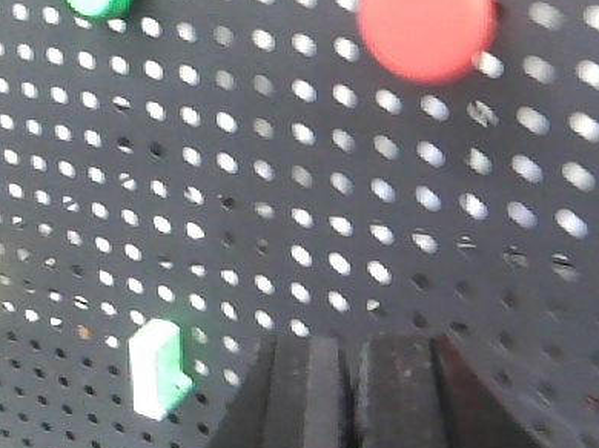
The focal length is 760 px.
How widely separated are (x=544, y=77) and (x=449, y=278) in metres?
0.076

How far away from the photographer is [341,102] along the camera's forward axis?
0.254 metres

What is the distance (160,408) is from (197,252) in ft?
0.231

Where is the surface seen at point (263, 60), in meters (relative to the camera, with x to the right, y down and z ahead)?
(-0.013, -0.057, 0.263)

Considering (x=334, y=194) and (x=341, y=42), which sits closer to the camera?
(x=341, y=42)

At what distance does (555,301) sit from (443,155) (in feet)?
0.196

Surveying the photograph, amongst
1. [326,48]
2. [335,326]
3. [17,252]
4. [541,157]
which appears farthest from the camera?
[17,252]

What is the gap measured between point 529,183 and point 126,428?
0.229m

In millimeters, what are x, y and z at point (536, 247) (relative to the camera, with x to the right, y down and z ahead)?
(76, 8, 240)

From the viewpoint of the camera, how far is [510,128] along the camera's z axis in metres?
0.230

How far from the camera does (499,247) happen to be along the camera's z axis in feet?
0.805

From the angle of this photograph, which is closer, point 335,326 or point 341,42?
point 341,42

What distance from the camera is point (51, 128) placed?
321mm

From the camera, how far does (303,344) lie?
10.7cm

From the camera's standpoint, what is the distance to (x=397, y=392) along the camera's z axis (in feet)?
0.316

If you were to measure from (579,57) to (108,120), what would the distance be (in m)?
0.181

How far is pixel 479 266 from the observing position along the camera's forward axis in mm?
251

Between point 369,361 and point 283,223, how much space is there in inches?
7.12

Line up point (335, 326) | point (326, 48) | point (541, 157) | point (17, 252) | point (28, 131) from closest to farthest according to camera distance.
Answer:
point (541, 157) → point (326, 48) → point (335, 326) → point (28, 131) → point (17, 252)

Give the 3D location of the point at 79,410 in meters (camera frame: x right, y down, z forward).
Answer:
(-0.105, 0.089, 0.379)

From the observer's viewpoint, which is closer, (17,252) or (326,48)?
(326,48)

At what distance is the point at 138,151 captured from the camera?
0.303 m

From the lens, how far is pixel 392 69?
0.722 feet
